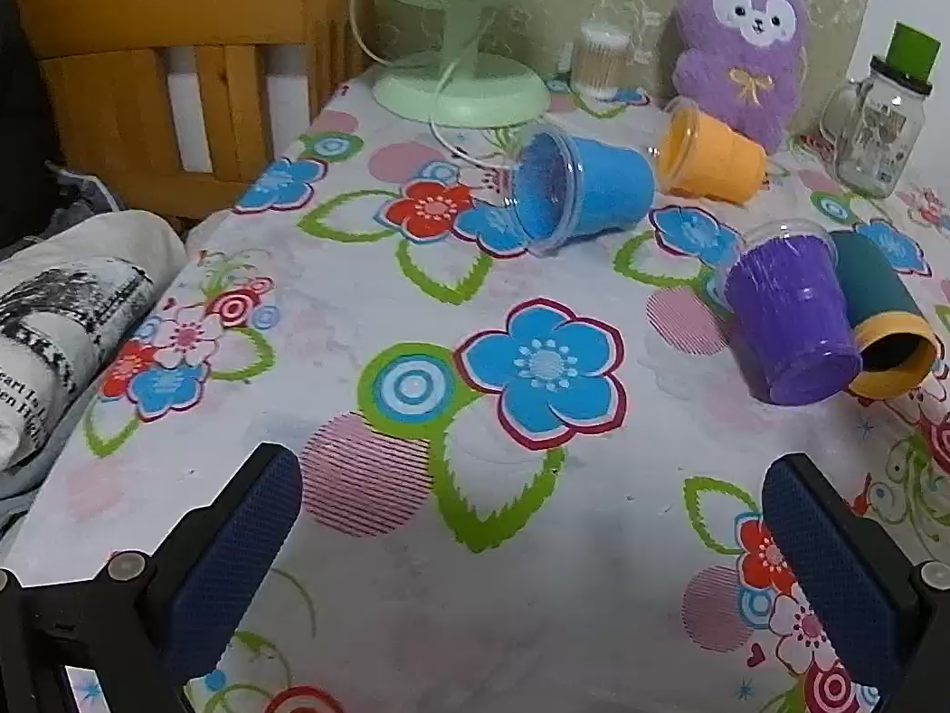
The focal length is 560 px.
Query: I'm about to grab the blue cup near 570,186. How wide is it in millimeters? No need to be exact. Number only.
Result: 94
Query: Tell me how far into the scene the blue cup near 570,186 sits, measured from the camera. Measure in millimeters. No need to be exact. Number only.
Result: 309
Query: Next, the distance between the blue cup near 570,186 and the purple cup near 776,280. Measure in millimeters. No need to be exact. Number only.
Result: 126
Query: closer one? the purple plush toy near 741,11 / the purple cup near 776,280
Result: purple cup
